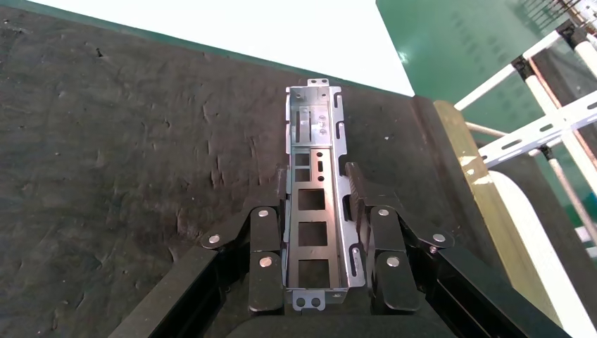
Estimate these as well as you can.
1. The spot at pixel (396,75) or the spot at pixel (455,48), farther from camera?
Looks like the spot at pixel (455,48).
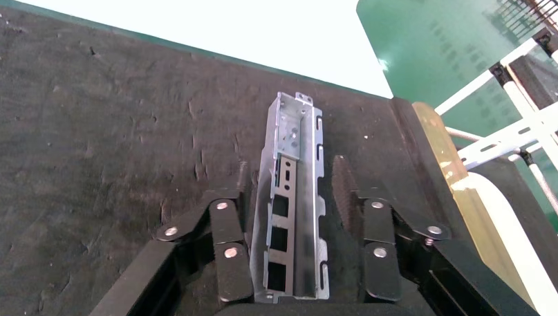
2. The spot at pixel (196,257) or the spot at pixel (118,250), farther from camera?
Looks like the spot at pixel (118,250).
